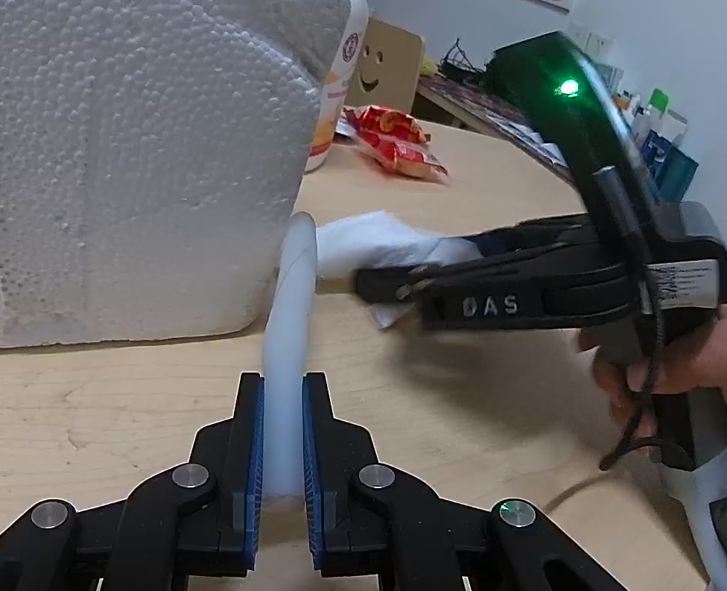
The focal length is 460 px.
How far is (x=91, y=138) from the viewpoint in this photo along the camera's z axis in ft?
0.330

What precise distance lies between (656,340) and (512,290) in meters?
0.057

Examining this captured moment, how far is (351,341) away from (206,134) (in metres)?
0.117

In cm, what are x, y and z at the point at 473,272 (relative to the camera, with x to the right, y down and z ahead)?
(4.2, -0.8, 17.0)

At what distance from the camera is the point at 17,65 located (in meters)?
0.076

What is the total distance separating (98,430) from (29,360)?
4.0 cm

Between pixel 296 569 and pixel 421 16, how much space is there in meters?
1.978

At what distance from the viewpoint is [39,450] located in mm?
112

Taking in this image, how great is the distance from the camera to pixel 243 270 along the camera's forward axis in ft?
0.527

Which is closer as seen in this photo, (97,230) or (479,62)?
(97,230)

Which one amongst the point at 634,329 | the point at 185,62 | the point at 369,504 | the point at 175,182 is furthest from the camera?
the point at 634,329

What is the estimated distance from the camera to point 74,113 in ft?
0.305

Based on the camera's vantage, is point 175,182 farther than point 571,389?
No

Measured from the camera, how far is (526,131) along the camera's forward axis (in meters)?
0.845

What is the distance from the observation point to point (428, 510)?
74mm

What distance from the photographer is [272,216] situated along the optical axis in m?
0.151

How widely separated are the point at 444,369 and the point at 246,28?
0.548 ft

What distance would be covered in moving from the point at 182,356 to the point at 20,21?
130 millimetres

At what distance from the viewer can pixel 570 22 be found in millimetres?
1118

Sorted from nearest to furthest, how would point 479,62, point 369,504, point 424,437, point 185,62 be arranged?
1. point 369,504
2. point 185,62
3. point 424,437
4. point 479,62

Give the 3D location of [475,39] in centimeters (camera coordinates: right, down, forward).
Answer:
(44.3, -90.4, 144.4)

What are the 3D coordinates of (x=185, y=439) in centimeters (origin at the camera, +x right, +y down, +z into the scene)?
(-5.7, 4.9, 14.0)
